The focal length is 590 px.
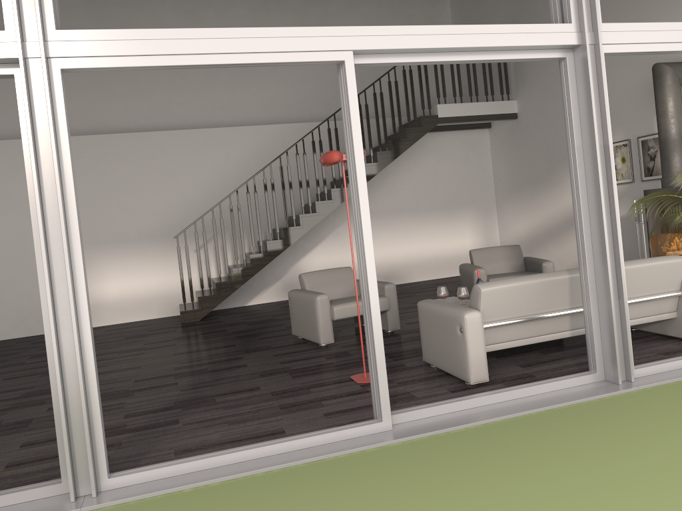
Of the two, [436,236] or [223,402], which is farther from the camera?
[436,236]

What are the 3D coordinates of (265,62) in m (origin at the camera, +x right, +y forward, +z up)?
(-0.41, 3.24, 0.93)

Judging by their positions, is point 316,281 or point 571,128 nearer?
point 571,128

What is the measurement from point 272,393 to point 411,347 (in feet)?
5.20

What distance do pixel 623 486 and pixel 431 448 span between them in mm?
956

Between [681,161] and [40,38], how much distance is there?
6.24 metres

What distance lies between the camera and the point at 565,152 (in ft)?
29.9

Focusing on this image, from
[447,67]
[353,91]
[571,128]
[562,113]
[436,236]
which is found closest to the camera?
[353,91]

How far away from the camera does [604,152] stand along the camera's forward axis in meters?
3.83

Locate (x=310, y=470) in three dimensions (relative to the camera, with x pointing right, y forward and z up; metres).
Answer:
(-0.16, 3.03, -1.22)

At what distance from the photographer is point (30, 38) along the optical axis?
2914mm

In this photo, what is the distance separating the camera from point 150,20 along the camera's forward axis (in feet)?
34.3

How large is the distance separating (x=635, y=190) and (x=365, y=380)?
5.22 meters

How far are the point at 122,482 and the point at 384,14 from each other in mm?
10495

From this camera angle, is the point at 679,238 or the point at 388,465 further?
the point at 679,238

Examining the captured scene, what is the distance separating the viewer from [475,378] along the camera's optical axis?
4.09 meters

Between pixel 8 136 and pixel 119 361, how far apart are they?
558cm

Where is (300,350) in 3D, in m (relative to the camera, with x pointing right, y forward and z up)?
(-0.41, 5.94, -1.19)

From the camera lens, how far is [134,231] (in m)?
9.42

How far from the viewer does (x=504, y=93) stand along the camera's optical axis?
1051 centimetres

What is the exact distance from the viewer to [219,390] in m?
4.76

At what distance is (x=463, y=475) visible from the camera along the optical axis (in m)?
2.79

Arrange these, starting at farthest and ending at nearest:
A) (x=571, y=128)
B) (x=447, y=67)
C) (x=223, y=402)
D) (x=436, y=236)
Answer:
(x=447, y=67)
(x=436, y=236)
(x=223, y=402)
(x=571, y=128)
